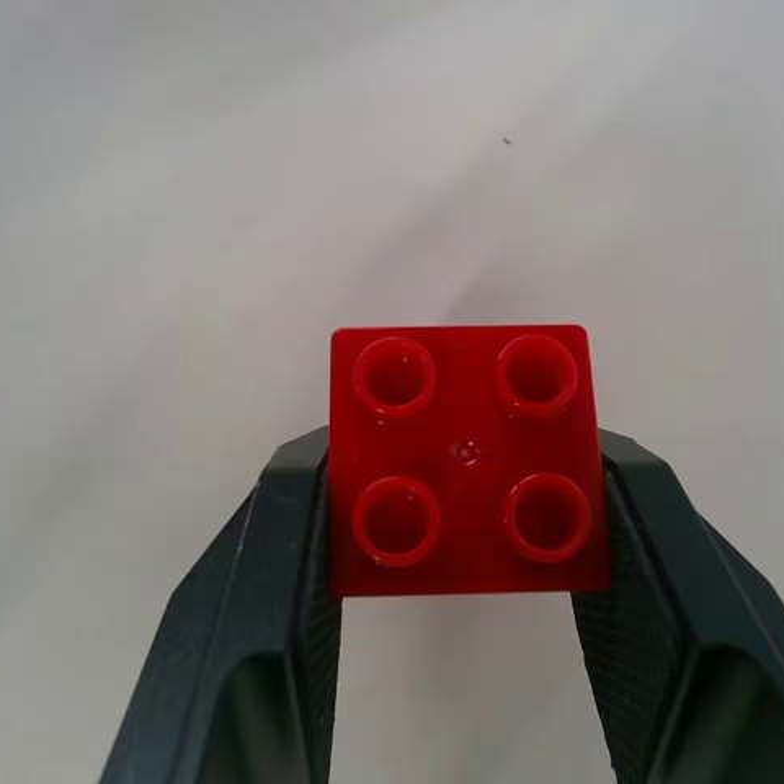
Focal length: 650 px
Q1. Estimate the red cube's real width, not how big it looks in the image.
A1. 32 mm

